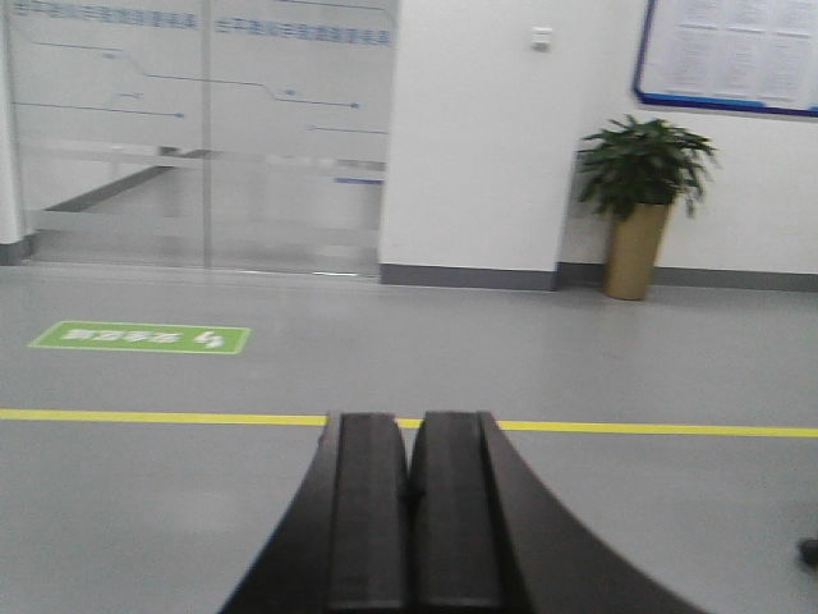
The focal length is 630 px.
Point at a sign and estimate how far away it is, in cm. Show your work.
Pixel: (142, 338)
Opposite edges: (40, 333), (247, 341)
Apparent size = √((247 − 40)² + (341 − 333)²) = 207 px
True size ≈ 76.2 cm
Distance = focal length × true size ÷ apparent size = 630 × 76.2 ÷ 207 = 231.9 cm
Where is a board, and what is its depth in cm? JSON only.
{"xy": [729, 56], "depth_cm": 333.2}
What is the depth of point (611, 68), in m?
3.31
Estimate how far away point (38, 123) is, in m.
3.04
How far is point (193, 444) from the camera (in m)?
1.78
